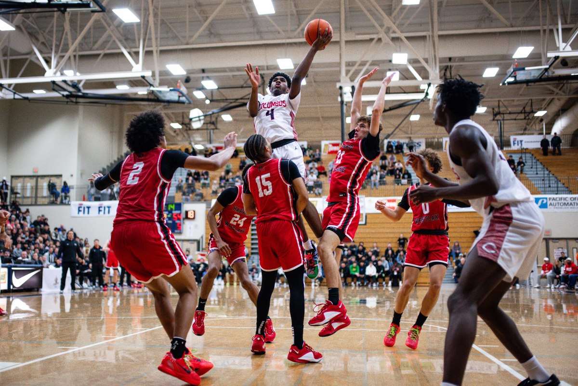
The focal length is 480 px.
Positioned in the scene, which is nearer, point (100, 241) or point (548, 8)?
point (548, 8)

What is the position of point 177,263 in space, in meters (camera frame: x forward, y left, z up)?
(3.59, 0.84, -0.52)

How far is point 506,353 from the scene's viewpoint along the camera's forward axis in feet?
15.2

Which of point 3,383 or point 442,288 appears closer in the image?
point 3,383

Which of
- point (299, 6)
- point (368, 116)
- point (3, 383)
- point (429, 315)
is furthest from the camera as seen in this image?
point (299, 6)

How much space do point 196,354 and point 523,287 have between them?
759 inches

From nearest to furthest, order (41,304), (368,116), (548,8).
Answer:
(368,116), (41,304), (548,8)

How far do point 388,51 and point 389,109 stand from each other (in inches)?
104

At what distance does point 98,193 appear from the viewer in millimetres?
26297

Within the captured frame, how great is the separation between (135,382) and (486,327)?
16.4ft

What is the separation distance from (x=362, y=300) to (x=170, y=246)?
9239 mm

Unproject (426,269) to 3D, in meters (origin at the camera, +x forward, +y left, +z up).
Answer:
(22.88, -6.58, -3.64)

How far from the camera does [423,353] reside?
4637mm

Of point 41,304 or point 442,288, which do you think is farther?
point 442,288

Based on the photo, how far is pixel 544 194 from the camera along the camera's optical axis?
24.2 meters

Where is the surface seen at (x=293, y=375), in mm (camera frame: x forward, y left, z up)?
(3666, -31, -1394)

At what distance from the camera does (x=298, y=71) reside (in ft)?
16.7

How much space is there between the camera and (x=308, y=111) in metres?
32.8

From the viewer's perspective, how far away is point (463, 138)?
281 centimetres

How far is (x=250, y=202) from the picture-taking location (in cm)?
479

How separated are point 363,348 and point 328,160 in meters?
26.7

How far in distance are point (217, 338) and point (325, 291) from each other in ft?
37.0

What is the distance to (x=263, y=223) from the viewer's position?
4.44 meters
